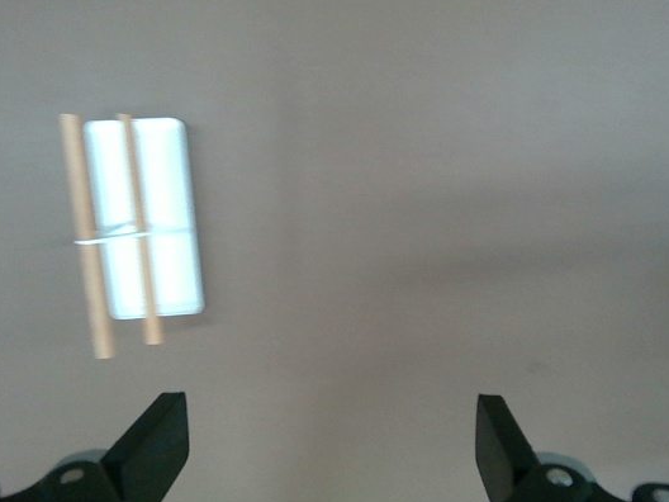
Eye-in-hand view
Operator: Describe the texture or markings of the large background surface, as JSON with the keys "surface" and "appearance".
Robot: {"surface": "grey background", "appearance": "mostly plain and smooth, with soft, blurry darker and lighter patches"}
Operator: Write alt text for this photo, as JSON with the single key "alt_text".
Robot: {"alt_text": "A pale rounded panel with two light wooden-looking rods against a plain grey surface, with two black gripper fingers at the bottom edge."}
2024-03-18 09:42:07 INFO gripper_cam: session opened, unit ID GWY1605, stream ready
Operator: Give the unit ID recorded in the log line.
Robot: The unit ID is GWY1605.
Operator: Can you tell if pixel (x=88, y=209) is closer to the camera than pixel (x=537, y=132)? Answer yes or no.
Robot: Yes
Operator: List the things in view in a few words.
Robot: Pale rounded panel, two wooden-looking rods, thin white strip, black gripper fingers, grey surface
